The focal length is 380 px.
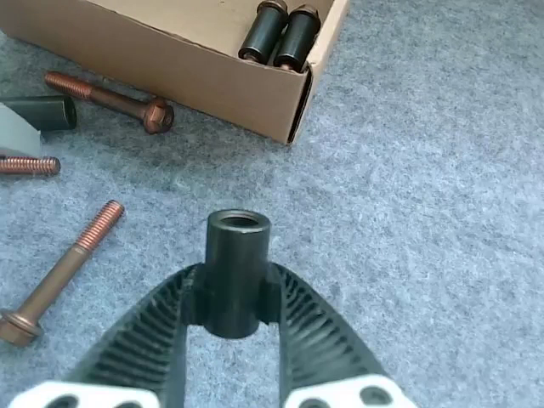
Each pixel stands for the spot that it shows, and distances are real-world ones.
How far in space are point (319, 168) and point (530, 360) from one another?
5.78 inches

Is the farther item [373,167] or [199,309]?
[373,167]

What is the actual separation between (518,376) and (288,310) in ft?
0.516

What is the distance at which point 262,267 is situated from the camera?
11.5 centimetres

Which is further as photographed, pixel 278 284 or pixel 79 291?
pixel 79 291

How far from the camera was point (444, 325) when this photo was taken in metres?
0.196

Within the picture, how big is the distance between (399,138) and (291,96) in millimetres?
89

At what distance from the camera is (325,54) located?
0.176m

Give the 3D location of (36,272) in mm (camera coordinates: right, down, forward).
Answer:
(-120, 34, 190)

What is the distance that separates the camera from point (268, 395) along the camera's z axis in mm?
178

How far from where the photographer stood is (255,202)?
213 millimetres

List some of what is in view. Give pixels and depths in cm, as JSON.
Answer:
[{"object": "box", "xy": [171, 71], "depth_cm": 19.4}, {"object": "black sleeve", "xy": [236, 256], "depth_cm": 11.0}]

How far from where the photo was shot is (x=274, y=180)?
0.716ft

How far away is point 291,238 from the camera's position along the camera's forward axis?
207 mm

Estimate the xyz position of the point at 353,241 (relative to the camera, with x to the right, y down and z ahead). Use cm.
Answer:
(4.1, 2.1, 20.8)

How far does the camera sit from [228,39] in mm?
245

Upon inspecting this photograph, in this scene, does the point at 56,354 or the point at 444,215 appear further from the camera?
the point at 444,215

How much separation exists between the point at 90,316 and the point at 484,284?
7.93 inches
